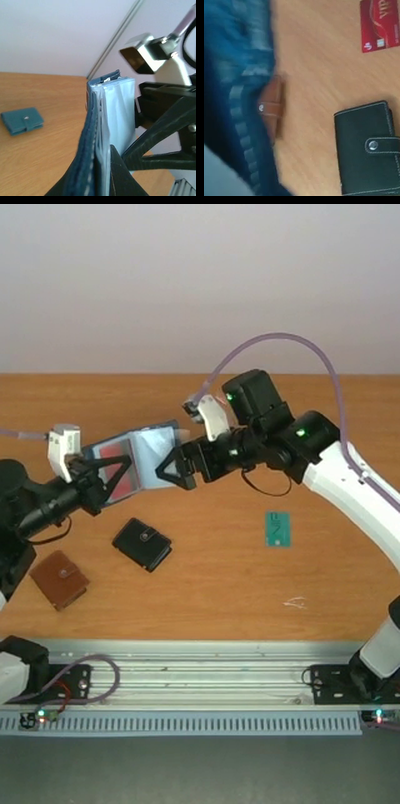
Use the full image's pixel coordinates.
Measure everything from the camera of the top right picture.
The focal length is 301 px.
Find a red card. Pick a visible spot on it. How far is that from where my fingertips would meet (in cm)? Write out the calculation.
Where the fingertips would meet: pixel (303, 195), depth ≈ 9.5 cm
Red card: pixel (380, 21), depth ≈ 41.4 cm
Forward = object depth - fingertip depth = 41.4 - 9.5 = 31.9 cm
Right of the fingertips ≈ 10.8 cm
Down from the fingertips ≈ -12.7 cm
Total distance = √(forward² + right² + down²) = √(31.9² + 10.8² + (-12.7)²) = 36.0 cm
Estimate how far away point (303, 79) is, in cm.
44.9
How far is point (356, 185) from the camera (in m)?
0.348
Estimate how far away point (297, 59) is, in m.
0.465
